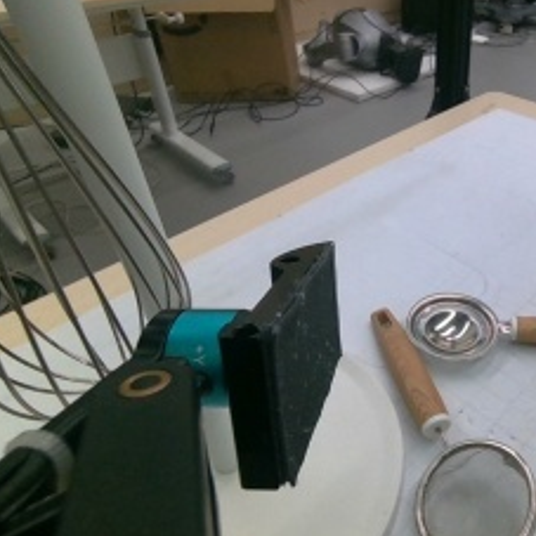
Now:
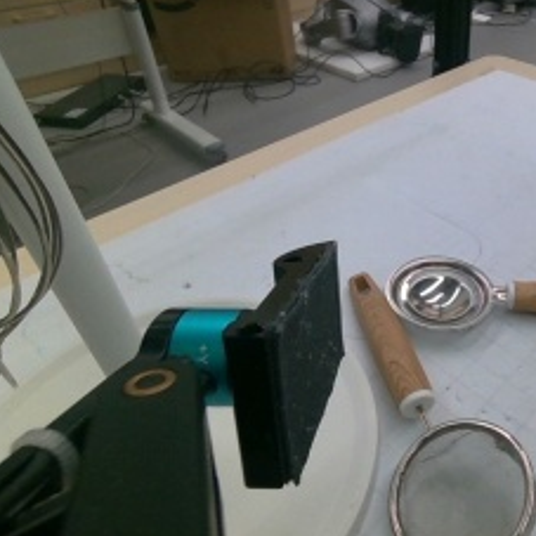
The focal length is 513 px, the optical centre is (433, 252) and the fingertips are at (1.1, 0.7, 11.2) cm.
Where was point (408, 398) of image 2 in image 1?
[428, 421]
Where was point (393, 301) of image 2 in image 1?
[411, 334]
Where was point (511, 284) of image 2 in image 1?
[514, 319]
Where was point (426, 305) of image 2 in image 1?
[440, 338]
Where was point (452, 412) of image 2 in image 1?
[465, 432]
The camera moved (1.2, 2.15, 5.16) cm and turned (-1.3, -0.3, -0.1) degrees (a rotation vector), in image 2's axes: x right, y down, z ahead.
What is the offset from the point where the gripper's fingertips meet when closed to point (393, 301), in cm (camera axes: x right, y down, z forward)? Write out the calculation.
In image 1: (411, 334)
Lens distortion: small
Without the rotation = (411, 334) rotated by (1.3, 0.3, 0.1) degrees = (414, 322)
Shift in x = 414 - 393 = 21 px
Pixels from centre = 414 - 433 = -19 px
Depth = (focal length * move right - pixels from centre * move ahead) / shift = (513 * 1.2 - (-19) * 5.16) / 21 = (615.6 - (-98.04)) / 21 = 713.64 / 21 = 34.0 cm
Right of the camera = (x - centre x) * depth / focal length = (393 - 433) * 34.0 / 513 = -2.7 cm
Down from the camera = (y - centre y) * depth / focal length = (301 - 252) * 34.0 / 513 = 3.2 cm
Offset = (right, down, depth) - fingertips = (-2.7, 3.2, 34.0) - (1.1, 0.7, 11.2) = (-3.8, 2.5, 22.8) cm
Would closing now pinch that exact spot? no
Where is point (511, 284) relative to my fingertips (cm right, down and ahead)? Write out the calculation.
In image 1: (514, 319)
Lens distortion: small
Without the rotation = (514, 319) rotated by (1.3, 0.3, 0.1) degrees = (516, 307)
Shift in y = 307 - 284 = 23 px
Pixels from centre = 307 - 252 = 55 px
Depth = (focal length * move down - pixels from centre * move ahead) / shift = (513 * 2.15 - 55 * 5.16) / 23 = (1102.95 - 283.8) / 23 = 819.15 / 23 = 35.6 cm
Right of the camera = (x - centre x) * depth / focal length = (511 - 433) * 35.6 / 513 = 5.4 cm
Down from the camera = (y - centre y) * depth / focal length = (284 - 252) * 35.6 / 513 = 2.2 cm
Offset = (right, down, depth) - fingertips = (5.4, 2.2, 35.6) - (1.1, 0.7, 11.2) = (4.3, 1.5, 24.4) cm
Would closing now pinch that exact spot? no
